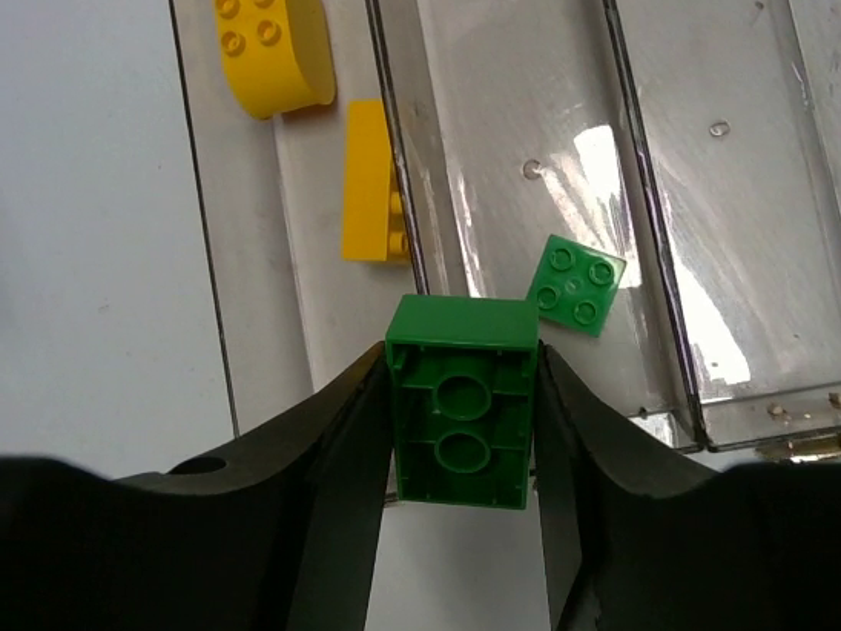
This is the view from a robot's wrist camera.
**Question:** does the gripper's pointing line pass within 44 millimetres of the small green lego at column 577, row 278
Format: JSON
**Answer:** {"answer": false}

